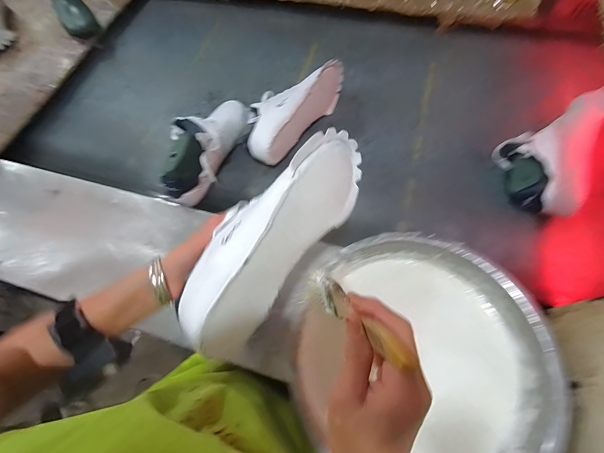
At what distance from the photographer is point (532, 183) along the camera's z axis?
1.786ft

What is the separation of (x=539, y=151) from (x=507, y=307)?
0.338m

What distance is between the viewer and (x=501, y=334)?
41.7 centimetres

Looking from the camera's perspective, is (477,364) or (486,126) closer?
(477,364)

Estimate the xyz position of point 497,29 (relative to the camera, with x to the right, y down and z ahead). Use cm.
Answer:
(52.6, -53.0, 78.7)

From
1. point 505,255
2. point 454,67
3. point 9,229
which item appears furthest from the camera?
point 454,67

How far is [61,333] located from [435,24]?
107.5 cm

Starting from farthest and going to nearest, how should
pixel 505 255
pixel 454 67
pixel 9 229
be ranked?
1. pixel 454 67
2. pixel 9 229
3. pixel 505 255

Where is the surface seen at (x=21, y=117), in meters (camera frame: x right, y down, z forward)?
(-0.705, -0.273, 0.736)

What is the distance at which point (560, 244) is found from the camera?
56.4cm

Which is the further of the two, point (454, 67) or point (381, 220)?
point (454, 67)

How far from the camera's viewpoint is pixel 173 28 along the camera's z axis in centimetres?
89.9

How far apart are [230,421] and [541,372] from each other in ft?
1.303

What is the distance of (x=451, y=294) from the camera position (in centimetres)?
45.6

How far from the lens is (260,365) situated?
1.530 feet

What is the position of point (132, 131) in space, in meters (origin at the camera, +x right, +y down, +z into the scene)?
(-0.423, -0.236, 0.729)

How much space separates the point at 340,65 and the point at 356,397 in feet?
2.308

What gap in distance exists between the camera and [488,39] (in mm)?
786

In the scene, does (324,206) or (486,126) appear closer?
(324,206)

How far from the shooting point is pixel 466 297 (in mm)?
446

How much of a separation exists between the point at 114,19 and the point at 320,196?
103.6 cm

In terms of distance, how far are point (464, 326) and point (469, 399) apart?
0.098 meters

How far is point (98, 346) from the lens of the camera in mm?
326
